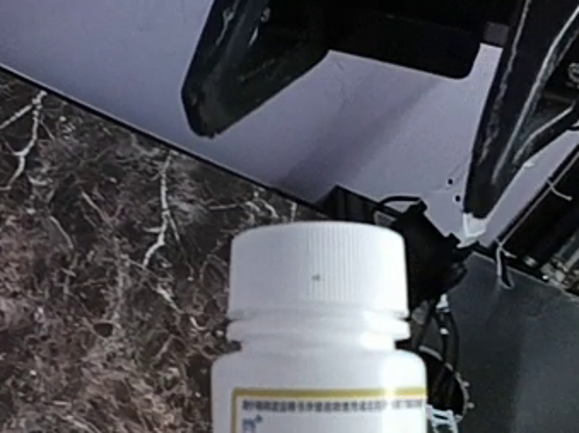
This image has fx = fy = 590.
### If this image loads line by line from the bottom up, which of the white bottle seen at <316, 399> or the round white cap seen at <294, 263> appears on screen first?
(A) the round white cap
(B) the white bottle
(B)

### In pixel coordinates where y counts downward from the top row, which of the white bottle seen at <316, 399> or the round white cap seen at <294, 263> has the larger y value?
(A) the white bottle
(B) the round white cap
(A)

